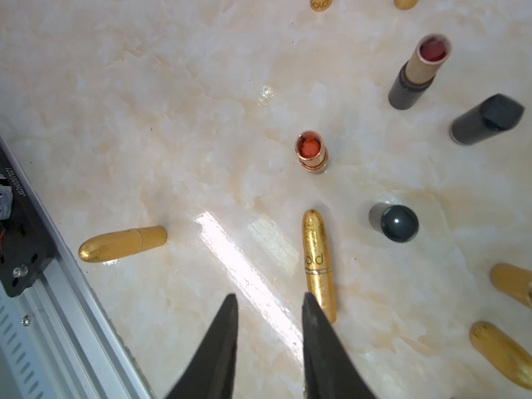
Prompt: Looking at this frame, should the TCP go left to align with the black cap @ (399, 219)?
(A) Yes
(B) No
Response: B

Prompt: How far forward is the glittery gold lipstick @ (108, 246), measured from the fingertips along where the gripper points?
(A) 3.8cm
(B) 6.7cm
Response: B

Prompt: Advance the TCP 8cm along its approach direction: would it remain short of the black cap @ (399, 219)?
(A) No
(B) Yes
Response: A

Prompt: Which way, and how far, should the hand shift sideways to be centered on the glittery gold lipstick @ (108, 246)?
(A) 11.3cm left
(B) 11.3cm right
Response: A

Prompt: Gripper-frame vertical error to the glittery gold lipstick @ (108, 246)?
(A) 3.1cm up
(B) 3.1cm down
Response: B

